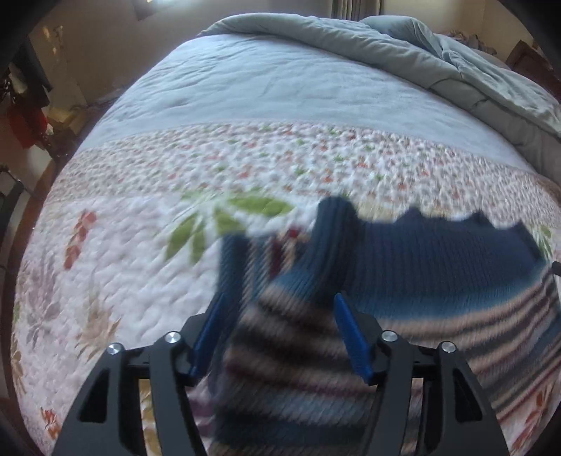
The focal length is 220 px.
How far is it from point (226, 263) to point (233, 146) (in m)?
0.184

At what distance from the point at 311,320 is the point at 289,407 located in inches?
2.51

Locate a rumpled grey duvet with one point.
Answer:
[385, 46]

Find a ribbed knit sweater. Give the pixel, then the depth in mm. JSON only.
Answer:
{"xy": [403, 266], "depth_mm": 157}

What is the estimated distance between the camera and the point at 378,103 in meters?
0.348

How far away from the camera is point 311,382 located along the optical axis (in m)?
0.118

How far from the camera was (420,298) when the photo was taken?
0.141 m

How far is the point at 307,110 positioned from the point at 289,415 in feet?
1.342

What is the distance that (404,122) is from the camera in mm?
312

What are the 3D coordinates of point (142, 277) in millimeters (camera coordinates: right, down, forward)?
(-136, 39, 179)

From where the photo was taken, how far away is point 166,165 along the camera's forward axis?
0.847 ft

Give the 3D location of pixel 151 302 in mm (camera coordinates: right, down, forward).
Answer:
(-120, 60, 168)

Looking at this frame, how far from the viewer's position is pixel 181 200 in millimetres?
225

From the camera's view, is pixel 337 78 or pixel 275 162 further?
pixel 337 78

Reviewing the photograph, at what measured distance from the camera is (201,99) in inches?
14.34

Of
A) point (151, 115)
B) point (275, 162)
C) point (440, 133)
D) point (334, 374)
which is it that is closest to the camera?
point (334, 374)

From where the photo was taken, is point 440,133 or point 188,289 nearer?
point 188,289

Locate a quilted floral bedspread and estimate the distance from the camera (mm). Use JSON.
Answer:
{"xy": [133, 266], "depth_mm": 184}

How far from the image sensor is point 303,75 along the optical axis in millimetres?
411

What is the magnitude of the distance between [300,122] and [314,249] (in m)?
0.248
